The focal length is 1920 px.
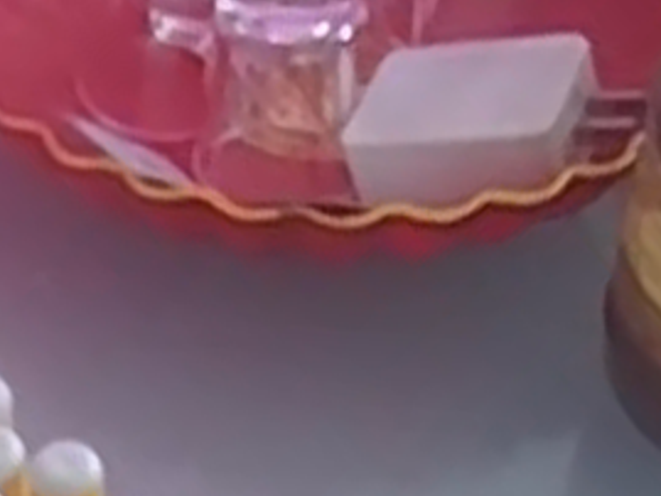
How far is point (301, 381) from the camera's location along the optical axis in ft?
1.60

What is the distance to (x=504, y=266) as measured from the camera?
470mm

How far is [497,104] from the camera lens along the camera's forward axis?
465 millimetres

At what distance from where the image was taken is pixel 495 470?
0.50 metres

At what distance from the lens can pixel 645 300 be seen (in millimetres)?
410

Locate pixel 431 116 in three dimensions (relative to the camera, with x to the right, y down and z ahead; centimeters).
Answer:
(2.4, -3.2, 46.7)

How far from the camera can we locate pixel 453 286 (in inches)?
18.64

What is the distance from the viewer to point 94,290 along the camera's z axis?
464mm

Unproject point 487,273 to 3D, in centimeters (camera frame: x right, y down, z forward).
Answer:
(3.8, 0.6, 47.2)

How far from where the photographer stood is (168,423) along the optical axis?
0.49 metres

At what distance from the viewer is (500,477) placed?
19.73 inches

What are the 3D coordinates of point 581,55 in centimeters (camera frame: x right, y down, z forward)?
(6.1, -4.7, 47.4)
